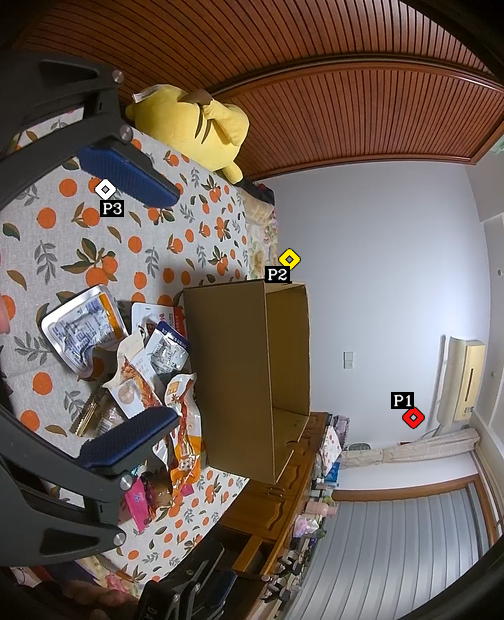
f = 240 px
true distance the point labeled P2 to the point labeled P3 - 84 inches.
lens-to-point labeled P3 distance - 8 inches.
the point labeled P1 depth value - 72 inches.
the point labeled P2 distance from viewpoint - 88 inches.
